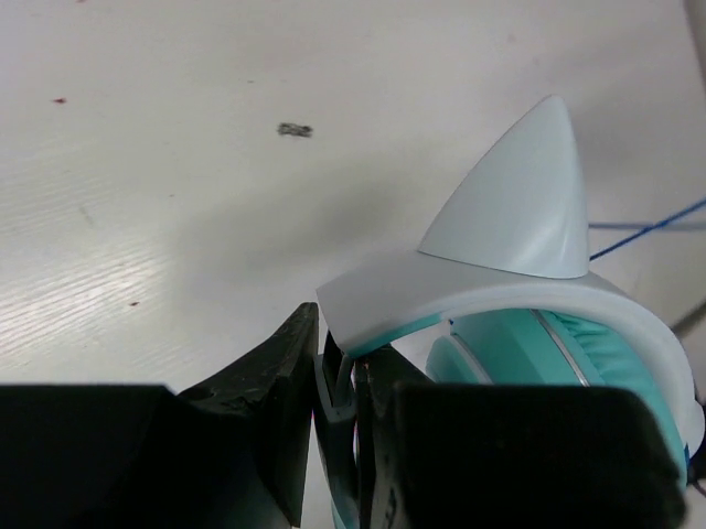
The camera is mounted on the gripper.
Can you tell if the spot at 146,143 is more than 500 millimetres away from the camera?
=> No
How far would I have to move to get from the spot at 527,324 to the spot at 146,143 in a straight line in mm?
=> I get 314 millimetres.
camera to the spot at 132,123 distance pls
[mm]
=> Roughly 324 millimetres.
